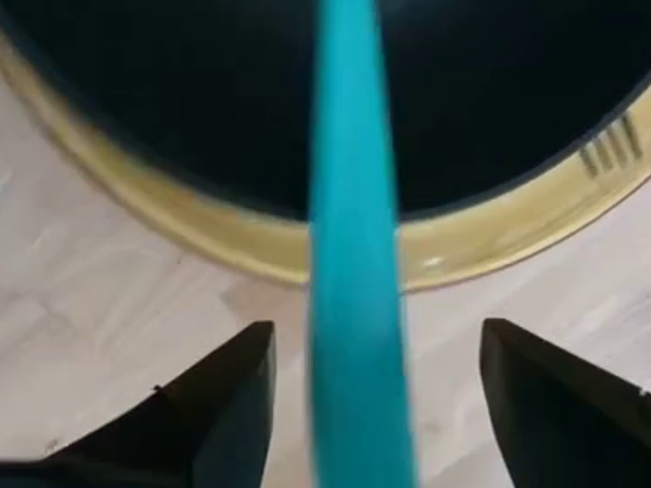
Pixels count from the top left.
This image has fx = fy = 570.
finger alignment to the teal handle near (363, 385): 3mm to the left, 2mm down
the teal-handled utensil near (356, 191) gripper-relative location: 4mm to the left, 28mm up, 7mm forward
